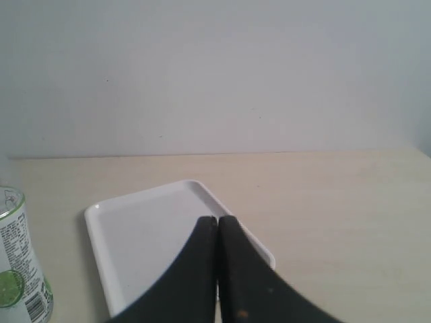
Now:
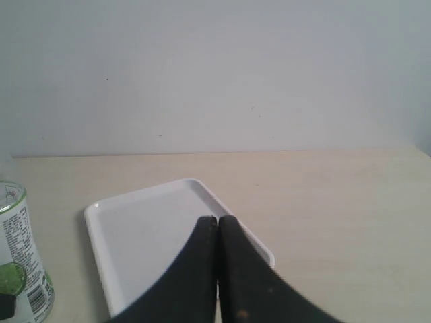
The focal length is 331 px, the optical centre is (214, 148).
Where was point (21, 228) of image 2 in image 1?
[19, 235]
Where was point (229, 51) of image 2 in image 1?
[229, 50]
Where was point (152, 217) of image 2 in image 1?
[152, 219]
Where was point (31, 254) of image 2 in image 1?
[29, 261]
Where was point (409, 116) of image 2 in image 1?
[411, 114]
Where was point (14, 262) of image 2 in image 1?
[12, 269]
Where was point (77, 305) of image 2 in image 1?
[77, 311]
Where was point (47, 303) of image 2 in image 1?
[46, 310]
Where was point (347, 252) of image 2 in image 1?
[350, 254]
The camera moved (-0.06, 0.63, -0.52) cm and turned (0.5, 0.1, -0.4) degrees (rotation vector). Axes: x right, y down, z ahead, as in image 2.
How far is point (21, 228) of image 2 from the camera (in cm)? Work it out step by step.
Same point in image 1: (19, 235)
Lens distortion: small
Corrected for the turn = (19, 235) rotated by (-0.5, -0.1, 0.4) degrees = (17, 237)
Disparity in y = 237 − 228 = 9 px, too small to triangulate
Estimated depth ≈ 28.4 cm
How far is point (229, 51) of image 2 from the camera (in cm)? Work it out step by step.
Same point in image 1: (229, 50)
Lens distortion: small
Corrected for the turn = (229, 50) rotated by (-0.5, -0.1, 0.4) degrees = (229, 53)
Disparity in y = 53 − 51 = 2 px, too small to triangulate
Estimated depth ≈ 60.5 cm
